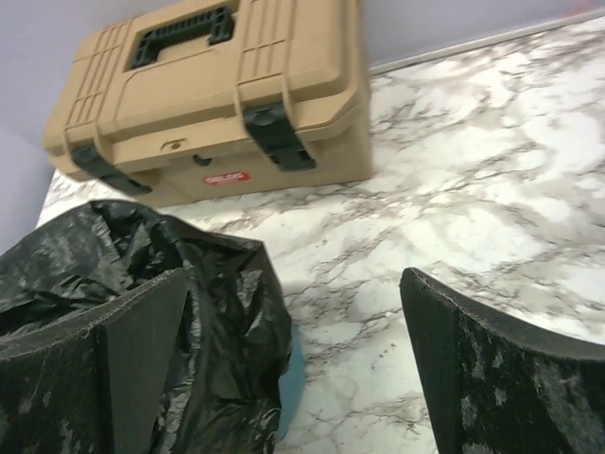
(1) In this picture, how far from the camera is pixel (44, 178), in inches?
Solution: 33.9
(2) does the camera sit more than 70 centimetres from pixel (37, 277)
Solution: No.
